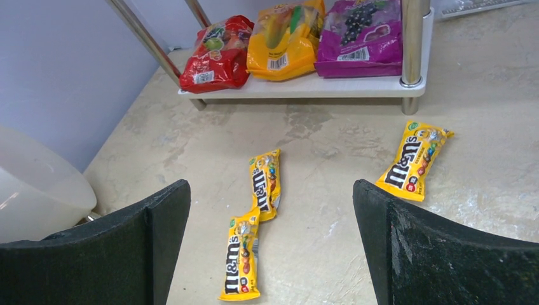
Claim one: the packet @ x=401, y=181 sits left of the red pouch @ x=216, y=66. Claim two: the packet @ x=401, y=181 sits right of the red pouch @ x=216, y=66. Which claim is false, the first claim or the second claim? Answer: the first claim
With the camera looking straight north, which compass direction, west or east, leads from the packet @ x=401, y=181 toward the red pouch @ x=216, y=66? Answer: west
